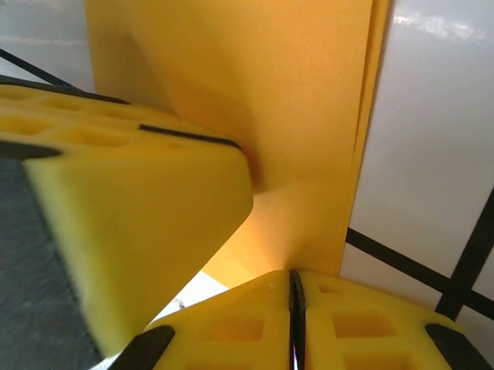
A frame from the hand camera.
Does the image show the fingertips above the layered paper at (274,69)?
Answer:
No.
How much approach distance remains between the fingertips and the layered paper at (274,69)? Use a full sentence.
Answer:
The forward offset of the layered paper at (274,69) from the gripper's fingertips along the tool axis is 0.6 centimetres.
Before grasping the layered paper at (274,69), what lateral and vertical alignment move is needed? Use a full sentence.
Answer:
In its own frame, the gripper should go toward the layered paper at (274,69) by 0.6 centimetres to the left and 5.5 centimetres up.
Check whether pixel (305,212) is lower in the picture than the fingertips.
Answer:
No.
